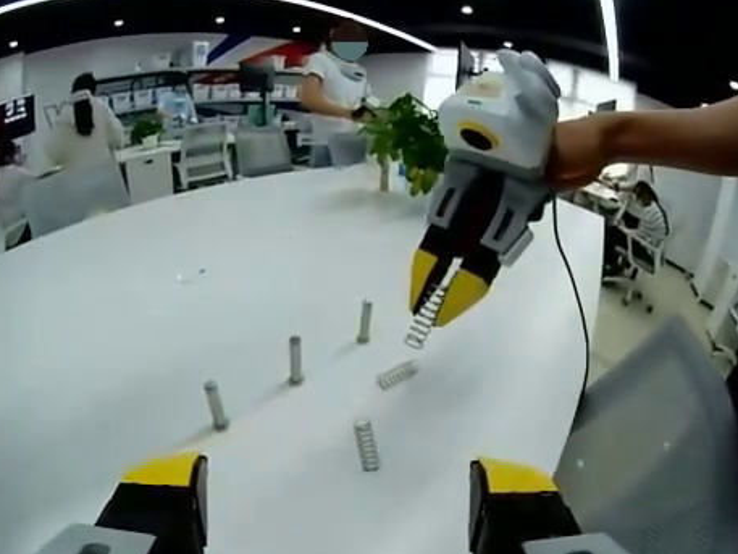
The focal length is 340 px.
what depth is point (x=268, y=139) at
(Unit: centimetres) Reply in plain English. Point (x=268, y=139) is at a depth of 256.1 centimetres.
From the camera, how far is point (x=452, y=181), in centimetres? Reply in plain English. Point (x=452, y=181) appears at a camera distance of 25.5 centimetres.
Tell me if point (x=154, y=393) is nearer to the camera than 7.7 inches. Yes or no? no
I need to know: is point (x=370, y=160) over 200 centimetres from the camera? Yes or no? no
